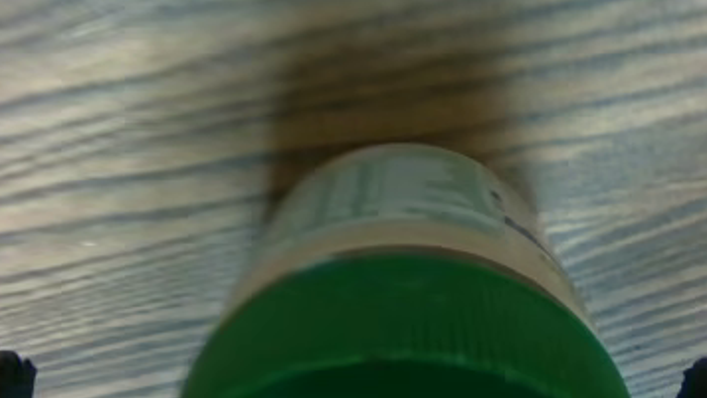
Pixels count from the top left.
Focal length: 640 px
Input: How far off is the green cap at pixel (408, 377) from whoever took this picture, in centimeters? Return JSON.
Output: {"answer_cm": 6.8}
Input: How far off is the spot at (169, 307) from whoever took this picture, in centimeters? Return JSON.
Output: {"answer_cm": 16.2}
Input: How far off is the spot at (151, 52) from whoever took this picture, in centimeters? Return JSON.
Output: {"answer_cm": 14.1}
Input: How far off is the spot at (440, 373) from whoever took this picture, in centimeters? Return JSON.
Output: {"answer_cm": 6.8}
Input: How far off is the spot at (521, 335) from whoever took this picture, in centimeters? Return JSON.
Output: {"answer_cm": 7.5}
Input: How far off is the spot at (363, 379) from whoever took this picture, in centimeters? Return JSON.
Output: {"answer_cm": 6.8}
